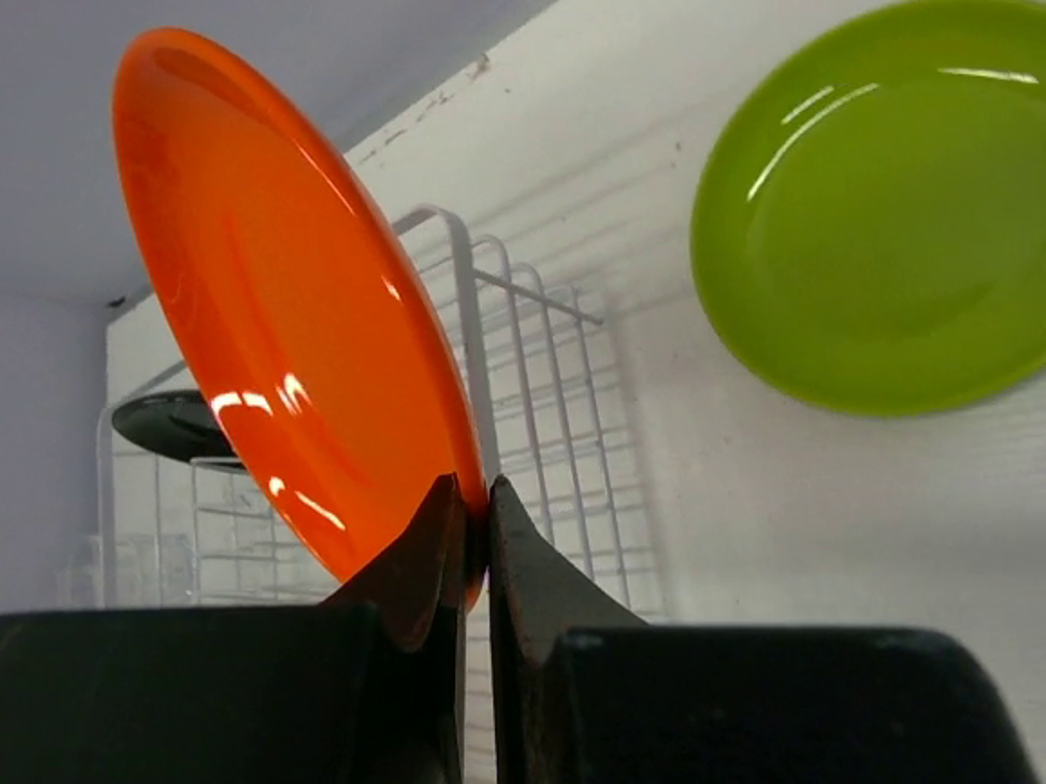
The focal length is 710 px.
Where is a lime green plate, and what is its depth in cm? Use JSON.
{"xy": [871, 210], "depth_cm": 27.0}
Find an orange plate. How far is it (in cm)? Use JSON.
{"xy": [289, 289], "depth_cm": 19.3}
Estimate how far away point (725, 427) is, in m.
0.313
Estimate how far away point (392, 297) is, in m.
0.116
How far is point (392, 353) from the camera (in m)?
0.166
